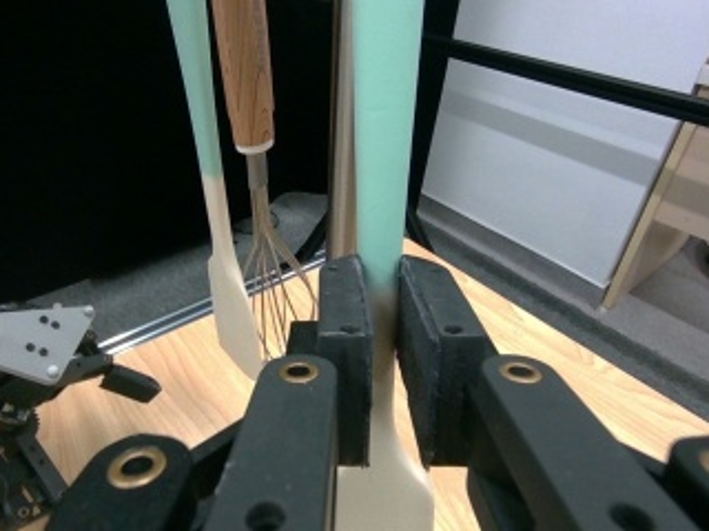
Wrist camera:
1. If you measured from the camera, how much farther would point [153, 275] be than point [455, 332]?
149.7 cm.
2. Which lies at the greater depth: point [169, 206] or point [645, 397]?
Point [169, 206].
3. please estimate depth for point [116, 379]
35.0 cm.
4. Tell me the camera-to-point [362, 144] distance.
8.9 cm.
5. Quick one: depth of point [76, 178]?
120.5 cm.
